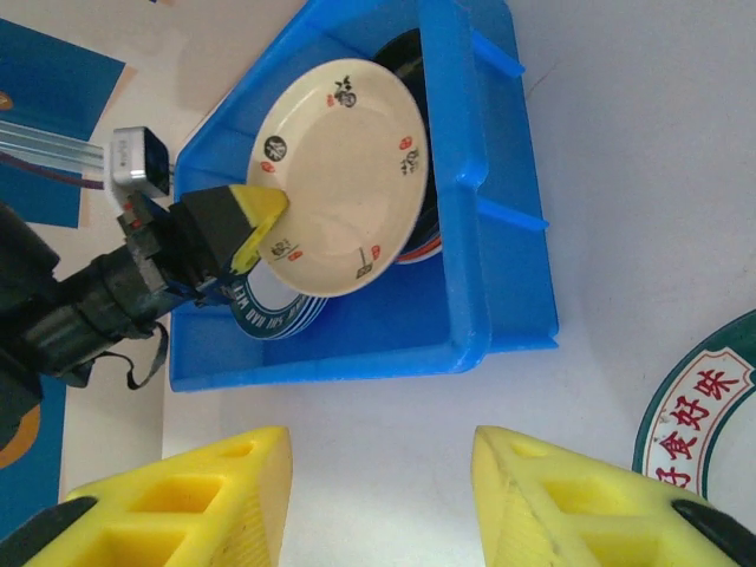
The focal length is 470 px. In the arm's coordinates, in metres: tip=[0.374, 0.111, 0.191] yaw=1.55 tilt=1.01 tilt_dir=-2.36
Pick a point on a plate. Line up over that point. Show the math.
Plate: pixel (343, 142)
Going straight down, the gripper lands at: (658, 403)
Error right in the picture ~ -0.162 m
Error up in the picture ~ 0.163 m
Picture right, in the arm's axes = (cos(yaw), sin(yaw)) = (cos(1.55), sin(1.55)) = (0.021, 1.000)
Picture up, in the arm's axes = (-sin(yaw), cos(yaw)) = (-1.000, 0.021)
Move = error right * picture right + error up * picture up = -0.162 * (0.021, 1.000) + 0.163 * (-1.000, 0.021) = (-0.166, -0.159) m
New position = tip + move = (0.374, 0.111) + (-0.166, -0.159) = (0.208, -0.048) m
Length of the move = sqrt((-0.166)**2 + (-0.159)**2) = 0.230 m
Lined up to begin with (within 0.02 m)? 0.230 >= 0.02, so no
